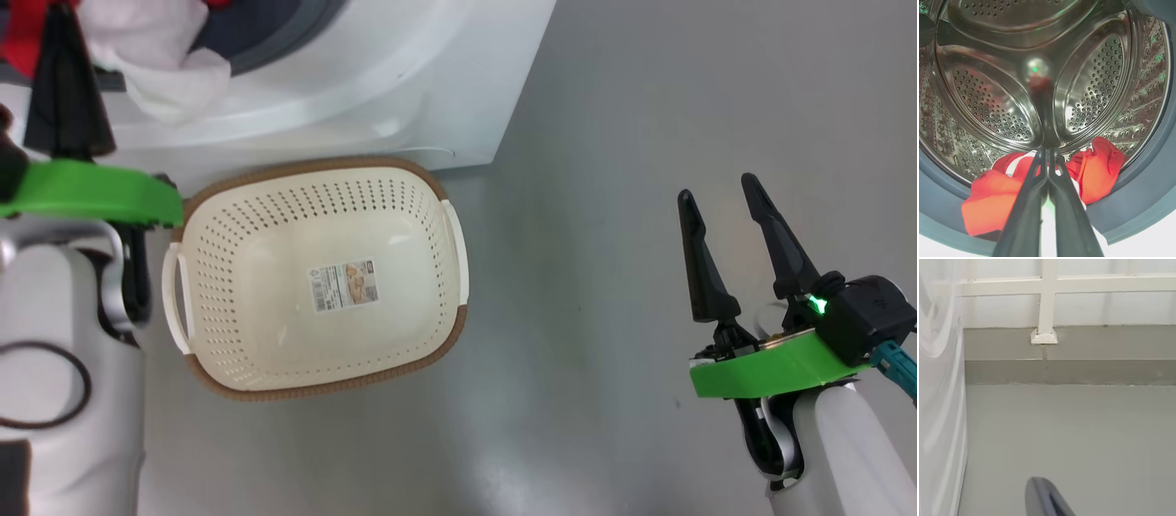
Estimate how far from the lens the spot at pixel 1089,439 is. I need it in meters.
0.795 m
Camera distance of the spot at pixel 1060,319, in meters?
1.129 m
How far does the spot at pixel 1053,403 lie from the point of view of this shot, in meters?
0.892 m
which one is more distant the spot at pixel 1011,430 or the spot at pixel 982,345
The spot at pixel 982,345
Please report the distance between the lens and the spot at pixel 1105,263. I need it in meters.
1.042 m
